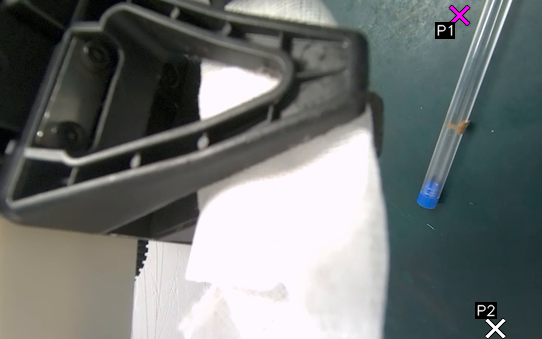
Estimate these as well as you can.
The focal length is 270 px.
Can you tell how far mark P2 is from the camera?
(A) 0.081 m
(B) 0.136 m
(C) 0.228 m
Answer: C
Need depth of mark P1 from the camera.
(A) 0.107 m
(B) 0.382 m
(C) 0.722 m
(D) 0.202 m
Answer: D
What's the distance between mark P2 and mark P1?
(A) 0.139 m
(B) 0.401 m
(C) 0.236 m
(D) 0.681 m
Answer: C
